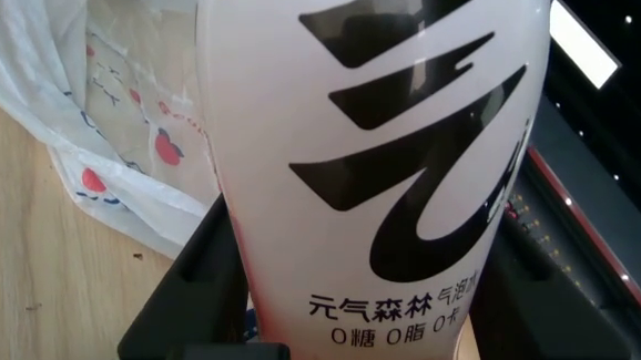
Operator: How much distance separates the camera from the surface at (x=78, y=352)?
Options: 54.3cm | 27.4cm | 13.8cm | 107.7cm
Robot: 13.8cm
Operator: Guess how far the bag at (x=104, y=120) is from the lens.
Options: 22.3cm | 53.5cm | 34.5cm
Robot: 22.3cm
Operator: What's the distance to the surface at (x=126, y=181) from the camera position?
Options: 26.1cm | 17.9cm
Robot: 17.9cm
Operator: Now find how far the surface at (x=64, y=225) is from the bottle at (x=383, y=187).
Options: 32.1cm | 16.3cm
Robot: 16.3cm
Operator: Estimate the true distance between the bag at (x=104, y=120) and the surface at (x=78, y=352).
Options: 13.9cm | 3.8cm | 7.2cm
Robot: 13.9cm
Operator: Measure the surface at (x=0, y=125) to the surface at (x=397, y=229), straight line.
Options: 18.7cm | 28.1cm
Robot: 18.7cm
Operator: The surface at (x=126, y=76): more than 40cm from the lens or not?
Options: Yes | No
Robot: No
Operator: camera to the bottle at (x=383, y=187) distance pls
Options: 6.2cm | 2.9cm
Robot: 6.2cm
